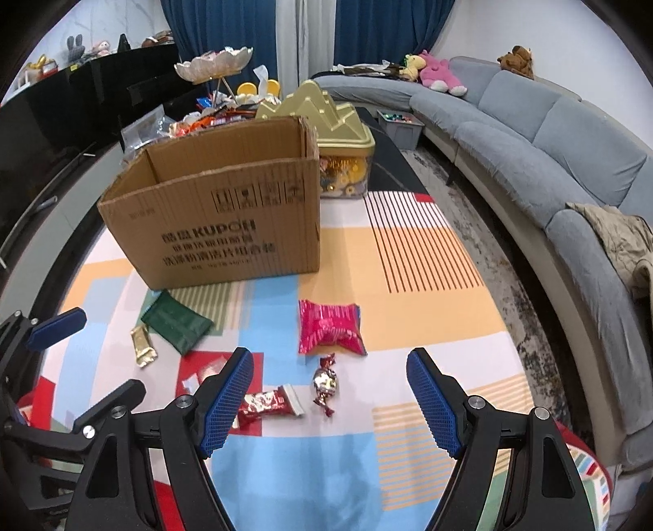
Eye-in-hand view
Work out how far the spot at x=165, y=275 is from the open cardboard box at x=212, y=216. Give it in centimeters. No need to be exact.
12 cm
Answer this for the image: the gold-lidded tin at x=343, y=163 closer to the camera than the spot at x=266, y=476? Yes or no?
no
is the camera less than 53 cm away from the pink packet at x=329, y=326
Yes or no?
yes
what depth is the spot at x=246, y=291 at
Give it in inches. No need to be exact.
11 in
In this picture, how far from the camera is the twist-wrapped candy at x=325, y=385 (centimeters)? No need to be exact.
21 cm
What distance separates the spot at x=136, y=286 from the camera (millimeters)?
289 mm
